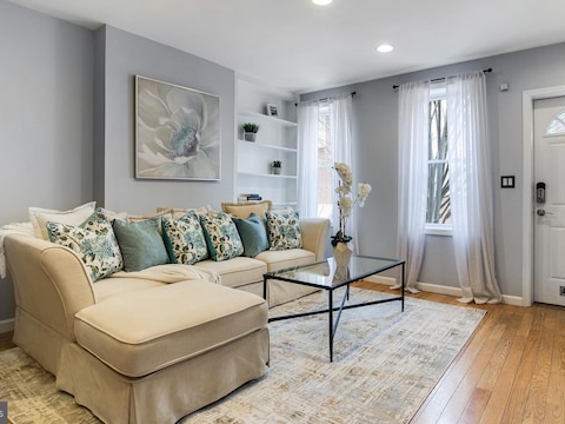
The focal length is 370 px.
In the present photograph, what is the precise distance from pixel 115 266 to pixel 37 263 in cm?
58

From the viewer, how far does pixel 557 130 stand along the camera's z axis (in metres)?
3.30

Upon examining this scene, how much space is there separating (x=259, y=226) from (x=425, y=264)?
6.21 feet

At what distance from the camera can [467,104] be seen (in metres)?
3.62

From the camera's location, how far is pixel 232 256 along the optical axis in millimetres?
3310

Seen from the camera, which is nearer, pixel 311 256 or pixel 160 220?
pixel 160 220

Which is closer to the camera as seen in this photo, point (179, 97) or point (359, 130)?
point (179, 97)

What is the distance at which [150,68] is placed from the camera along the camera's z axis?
3.55 meters

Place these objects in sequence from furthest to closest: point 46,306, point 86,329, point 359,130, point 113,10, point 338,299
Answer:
point 359,130
point 338,299
point 113,10
point 46,306
point 86,329

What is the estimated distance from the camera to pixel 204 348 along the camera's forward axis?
1.80 m

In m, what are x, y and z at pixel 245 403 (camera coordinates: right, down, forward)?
(-0.18, 0.95, 1.88)

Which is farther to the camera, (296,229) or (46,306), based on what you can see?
(296,229)

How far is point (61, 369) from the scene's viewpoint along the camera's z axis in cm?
201

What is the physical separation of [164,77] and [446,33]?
2.59 meters

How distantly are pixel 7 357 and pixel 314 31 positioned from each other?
3.24 meters

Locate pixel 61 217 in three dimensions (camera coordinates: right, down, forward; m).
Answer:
(-1.47, 0.04, 2.67)

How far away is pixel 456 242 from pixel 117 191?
325 cm

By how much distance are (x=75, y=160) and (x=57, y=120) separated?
34 centimetres

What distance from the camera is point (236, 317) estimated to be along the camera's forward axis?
1937 mm

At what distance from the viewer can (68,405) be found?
6.24ft

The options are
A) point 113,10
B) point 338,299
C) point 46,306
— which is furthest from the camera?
point 338,299

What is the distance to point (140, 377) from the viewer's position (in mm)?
1609

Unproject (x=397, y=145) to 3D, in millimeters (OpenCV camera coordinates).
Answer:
(1329, -766, 4218)
